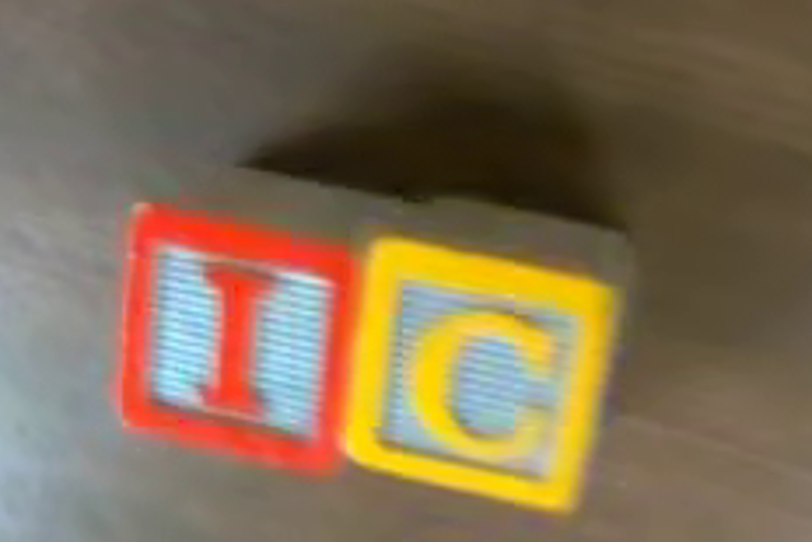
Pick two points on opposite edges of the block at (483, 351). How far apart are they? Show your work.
Physical size: about 3.0 cm
Endpoints: (359, 326), (606, 376)
Size in pixels = sqrt((606 - 359)^2 + (376 - 326)^2) = 252 px
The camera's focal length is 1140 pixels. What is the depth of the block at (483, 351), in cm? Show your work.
Depth = focal length * physical size / size in pixels = 1140 * 3.0 / 252 = 13.6 cm
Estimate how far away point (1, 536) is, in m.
0.190
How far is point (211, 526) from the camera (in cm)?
18.2
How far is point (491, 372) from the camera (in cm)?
13.4
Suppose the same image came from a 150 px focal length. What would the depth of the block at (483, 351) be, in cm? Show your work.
Depth = focal length * physical size / size in pixels = 150 * 3.0 / 252 = 1.8 cm
